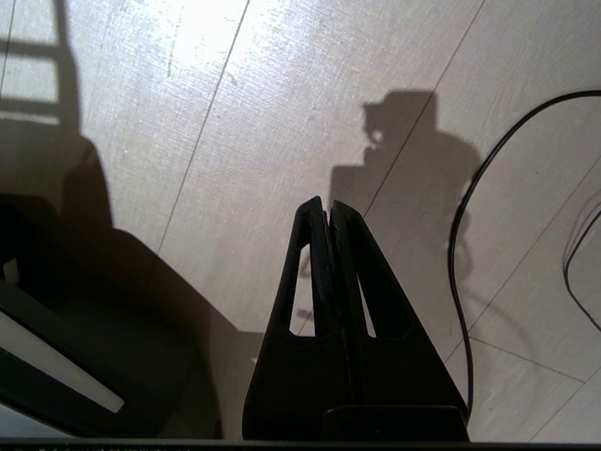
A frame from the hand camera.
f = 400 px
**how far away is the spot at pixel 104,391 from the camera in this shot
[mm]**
about 295 mm

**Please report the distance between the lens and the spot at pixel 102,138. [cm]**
about 42.2 cm

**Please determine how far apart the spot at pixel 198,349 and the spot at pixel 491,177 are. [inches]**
about 16.1 in

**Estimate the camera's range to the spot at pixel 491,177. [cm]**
about 44.4 cm

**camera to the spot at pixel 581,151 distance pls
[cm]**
about 43.4 cm

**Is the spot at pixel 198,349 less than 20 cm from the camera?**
no

